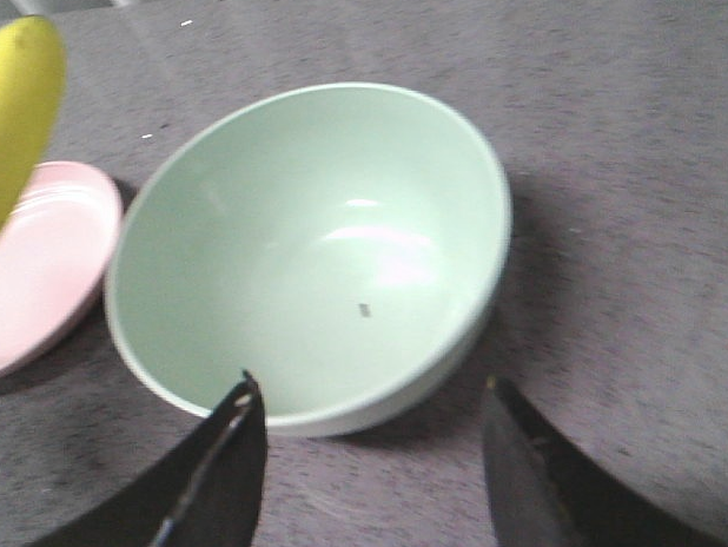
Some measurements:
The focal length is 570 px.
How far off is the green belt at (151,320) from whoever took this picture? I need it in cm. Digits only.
not in this picture
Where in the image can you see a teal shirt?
not in the image
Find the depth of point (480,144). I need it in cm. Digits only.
26.7
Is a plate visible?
yes
